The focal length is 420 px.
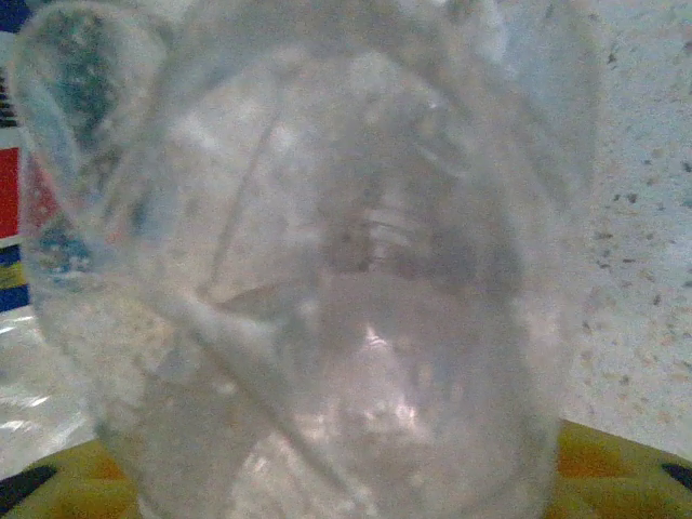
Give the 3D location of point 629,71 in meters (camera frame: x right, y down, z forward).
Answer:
(0.062, -0.042, 0.092)

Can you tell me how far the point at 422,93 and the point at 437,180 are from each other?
21 mm

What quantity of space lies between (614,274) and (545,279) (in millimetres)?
17

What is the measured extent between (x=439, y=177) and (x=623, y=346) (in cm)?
6.5

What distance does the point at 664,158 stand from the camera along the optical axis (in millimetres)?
95

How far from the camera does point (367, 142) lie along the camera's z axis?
0.101m

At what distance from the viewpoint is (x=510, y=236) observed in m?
0.104

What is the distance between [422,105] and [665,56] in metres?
0.052

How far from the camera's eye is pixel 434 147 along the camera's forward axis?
102mm

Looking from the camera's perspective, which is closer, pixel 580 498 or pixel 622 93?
pixel 580 498

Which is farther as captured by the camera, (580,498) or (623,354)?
(623,354)

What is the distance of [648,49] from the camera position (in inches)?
3.55

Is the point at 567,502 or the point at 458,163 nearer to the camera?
the point at 567,502

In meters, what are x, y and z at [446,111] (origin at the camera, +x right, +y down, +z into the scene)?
(0.024, -0.036, 0.101)

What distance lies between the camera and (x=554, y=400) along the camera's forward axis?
112mm

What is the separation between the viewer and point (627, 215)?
10.0cm

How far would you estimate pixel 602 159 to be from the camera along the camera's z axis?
9.7 centimetres
